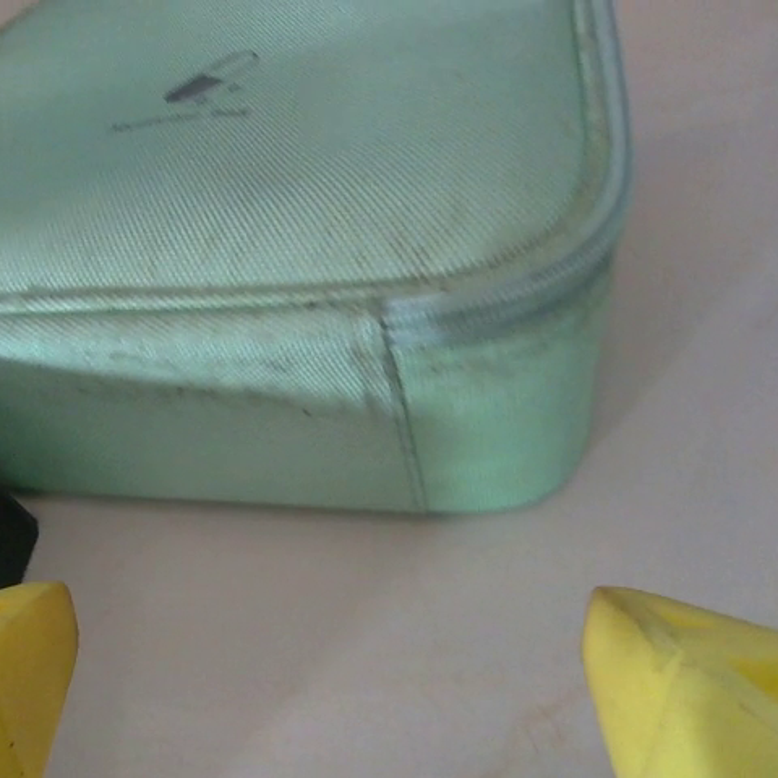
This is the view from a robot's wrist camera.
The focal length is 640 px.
Prompt: Give a pixel on the mint-green case, and its distance along the optical axis in cm. Write NOT_FOUND for anything that's not in the picture.
Response: <260, 243>, 14.6 cm

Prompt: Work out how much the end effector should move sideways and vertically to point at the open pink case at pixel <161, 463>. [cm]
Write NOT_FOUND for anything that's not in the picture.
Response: NOT_FOUND

